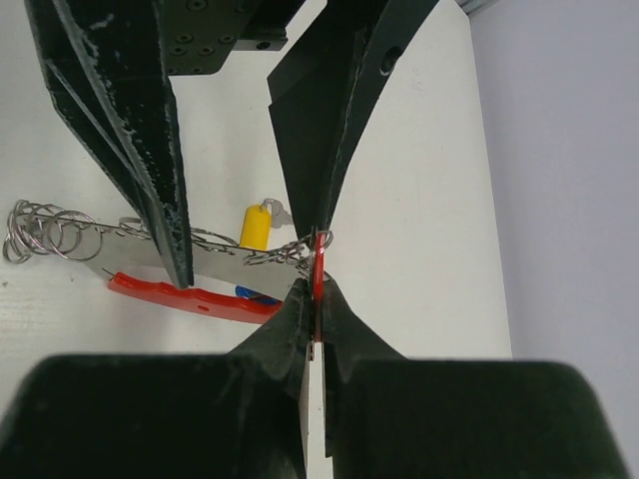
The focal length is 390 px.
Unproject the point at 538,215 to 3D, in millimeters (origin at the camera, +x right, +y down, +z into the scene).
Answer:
(367, -46, 650)

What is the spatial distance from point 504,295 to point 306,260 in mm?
587

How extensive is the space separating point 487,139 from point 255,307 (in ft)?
2.222

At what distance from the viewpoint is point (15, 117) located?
8.19 inches

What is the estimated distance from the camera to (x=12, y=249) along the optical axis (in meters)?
0.197

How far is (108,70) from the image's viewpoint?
0.083 meters

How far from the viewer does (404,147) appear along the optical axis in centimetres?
49.6

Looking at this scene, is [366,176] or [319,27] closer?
[319,27]

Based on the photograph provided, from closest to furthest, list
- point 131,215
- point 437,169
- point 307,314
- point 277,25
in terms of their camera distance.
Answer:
point 307,314
point 277,25
point 131,215
point 437,169

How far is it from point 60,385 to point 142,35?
0.251 feet

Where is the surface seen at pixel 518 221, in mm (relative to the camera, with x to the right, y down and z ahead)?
(343, -37, 671)

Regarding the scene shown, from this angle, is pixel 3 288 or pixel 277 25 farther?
pixel 3 288

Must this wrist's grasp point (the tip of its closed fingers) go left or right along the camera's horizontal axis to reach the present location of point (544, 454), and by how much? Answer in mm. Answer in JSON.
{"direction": "right", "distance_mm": 19}

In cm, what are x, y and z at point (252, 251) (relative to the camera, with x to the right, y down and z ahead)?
(-2.8, 0.4, 15.6)

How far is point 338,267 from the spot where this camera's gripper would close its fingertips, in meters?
0.220

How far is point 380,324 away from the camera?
15.63 inches

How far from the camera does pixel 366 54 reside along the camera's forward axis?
0.377ft

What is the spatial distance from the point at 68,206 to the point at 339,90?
0.178m

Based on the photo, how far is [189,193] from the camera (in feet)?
0.894

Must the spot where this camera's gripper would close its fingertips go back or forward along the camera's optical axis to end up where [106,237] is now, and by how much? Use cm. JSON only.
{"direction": "forward", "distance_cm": 3.1}

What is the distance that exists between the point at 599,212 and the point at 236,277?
0.630 metres

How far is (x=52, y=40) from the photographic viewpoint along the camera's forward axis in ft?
0.337

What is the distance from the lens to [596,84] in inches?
24.41

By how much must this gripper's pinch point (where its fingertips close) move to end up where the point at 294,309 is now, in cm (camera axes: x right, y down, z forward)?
(-0.6, 0.1, -4.0)

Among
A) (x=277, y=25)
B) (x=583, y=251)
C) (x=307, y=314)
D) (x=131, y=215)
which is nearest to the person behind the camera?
(x=307, y=314)

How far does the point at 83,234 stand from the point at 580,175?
69.0cm

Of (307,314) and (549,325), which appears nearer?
(307,314)
